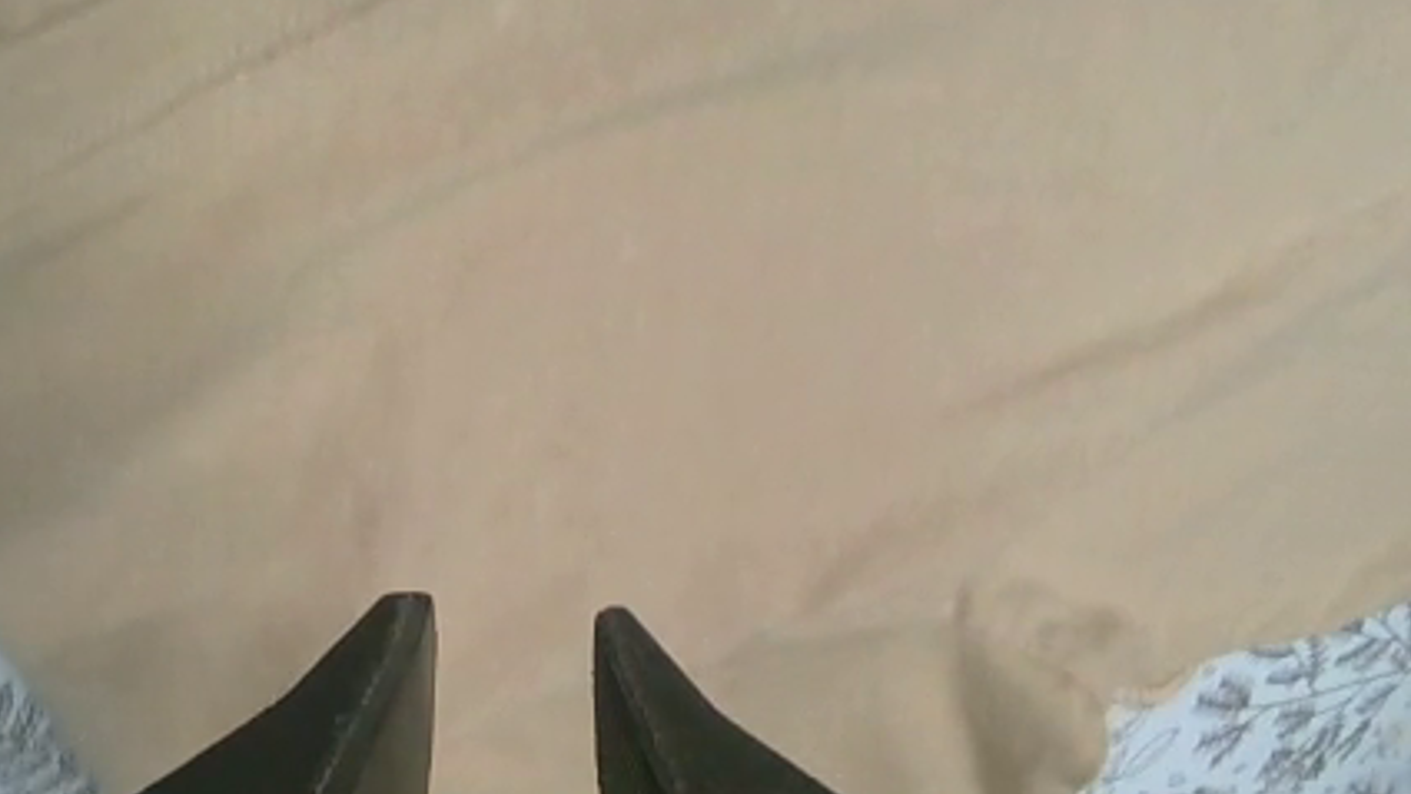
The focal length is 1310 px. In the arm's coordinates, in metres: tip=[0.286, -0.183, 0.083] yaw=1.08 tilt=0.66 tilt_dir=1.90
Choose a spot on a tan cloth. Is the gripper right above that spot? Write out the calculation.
Tan cloth: pixel (908, 177)
Where the gripper would land: (329, 452)
Error right in the picture ≈ 0.113 m
Error up in the picture ≈ 0.031 m
Picture right, in the arm's axes = (cos(yaw), sin(yaw)) = (cos(1.08), sin(1.08)) = (0.471, 0.882)
Picture up, in the arm's axes = (-sin(yaw), cos(yaw)) = (-0.882, 0.471)
Move = error right * picture right + error up * picture up = 0.113 * (0.471, 0.882) + 0.031 * (-0.882, 0.471) = (0.026, 0.114) m
New position = tip + move = (0.286, -0.183) + (0.026, 0.114) = (0.312, -0.069) m
Length of the move = sqrt(0.026^2 + 0.114^2) = 0.117 m
Lined up (within 0.02 m)? 0.117 >= 0.02, so no
